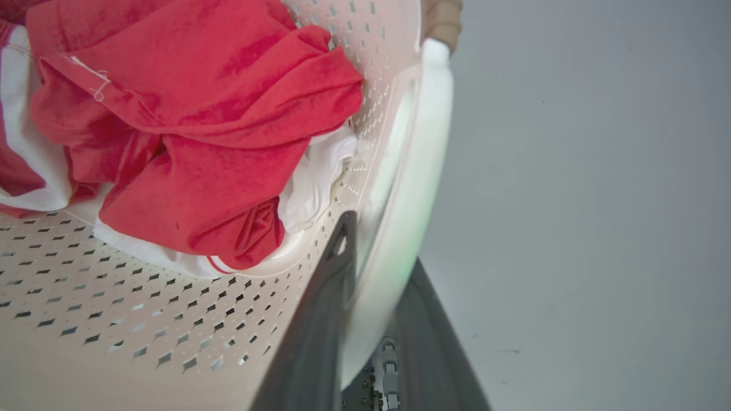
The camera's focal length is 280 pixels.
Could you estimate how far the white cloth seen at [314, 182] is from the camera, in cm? About 20.9cm
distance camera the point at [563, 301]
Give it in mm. About 337mm
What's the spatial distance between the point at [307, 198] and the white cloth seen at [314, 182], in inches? About 0.5in
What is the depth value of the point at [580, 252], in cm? About 33.3cm
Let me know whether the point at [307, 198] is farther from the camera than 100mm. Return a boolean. True
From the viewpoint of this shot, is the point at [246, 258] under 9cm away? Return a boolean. False
